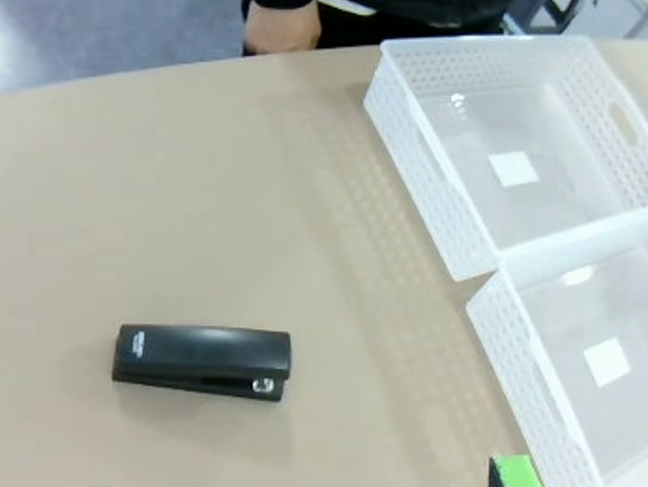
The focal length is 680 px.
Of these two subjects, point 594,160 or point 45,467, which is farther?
point 594,160

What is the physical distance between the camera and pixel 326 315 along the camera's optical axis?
51.8cm

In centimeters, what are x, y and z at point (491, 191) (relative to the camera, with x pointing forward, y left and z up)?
(63.8, -16.1, 5.0)

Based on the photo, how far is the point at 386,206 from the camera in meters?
0.587

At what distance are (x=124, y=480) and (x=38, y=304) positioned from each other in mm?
137

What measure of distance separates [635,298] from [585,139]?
0.621 feet

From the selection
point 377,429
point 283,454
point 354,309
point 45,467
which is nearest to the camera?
point 45,467

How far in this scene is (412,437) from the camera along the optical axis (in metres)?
0.496

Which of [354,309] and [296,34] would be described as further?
[296,34]

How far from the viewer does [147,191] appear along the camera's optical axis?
1.687ft

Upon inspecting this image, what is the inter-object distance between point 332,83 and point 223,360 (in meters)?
0.320

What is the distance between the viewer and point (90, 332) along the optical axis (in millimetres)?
448

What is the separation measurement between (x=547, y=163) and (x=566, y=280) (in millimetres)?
134

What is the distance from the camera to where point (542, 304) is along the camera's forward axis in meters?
0.596

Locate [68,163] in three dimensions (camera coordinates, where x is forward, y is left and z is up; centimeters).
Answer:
(50.2, 19.7, 6.4)

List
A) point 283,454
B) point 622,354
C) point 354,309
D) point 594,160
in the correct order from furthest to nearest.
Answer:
1. point 594,160
2. point 622,354
3. point 354,309
4. point 283,454

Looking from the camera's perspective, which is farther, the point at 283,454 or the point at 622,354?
the point at 622,354

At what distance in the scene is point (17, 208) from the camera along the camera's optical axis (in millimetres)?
471

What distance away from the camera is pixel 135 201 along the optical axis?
0.507 metres

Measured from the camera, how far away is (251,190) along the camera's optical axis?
1.798 feet

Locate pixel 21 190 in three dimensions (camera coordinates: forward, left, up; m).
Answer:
(0.479, 0.227, 0.043)

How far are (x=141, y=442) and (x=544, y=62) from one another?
21.99 inches

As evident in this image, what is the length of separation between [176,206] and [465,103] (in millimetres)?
328
